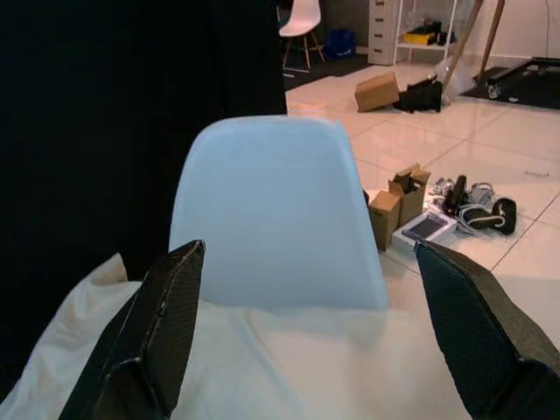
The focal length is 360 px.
* **the chair at x=275, y=210 depth:** 48.1 centimetres.
* **distance from camera to pixel x=528, y=331:** 7.1 centimetres.
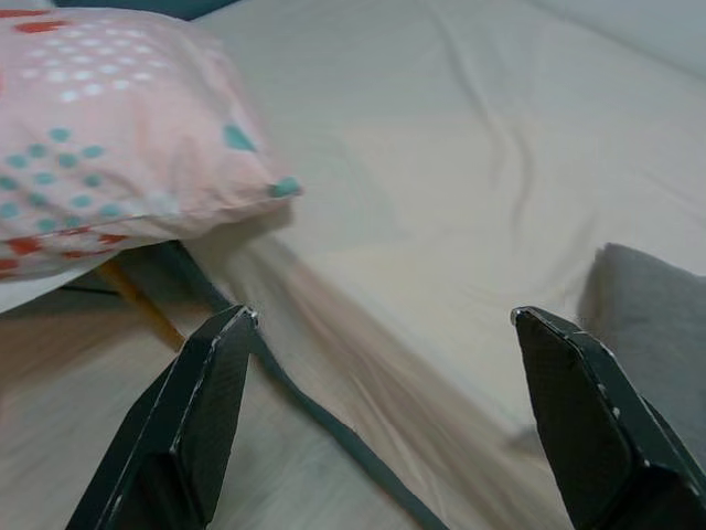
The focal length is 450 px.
* **the wooden chair leg at x=145, y=309 depth:** 80.0 centimetres.
* **distance from camera to pixel x=34, y=474:** 79.3 centimetres.
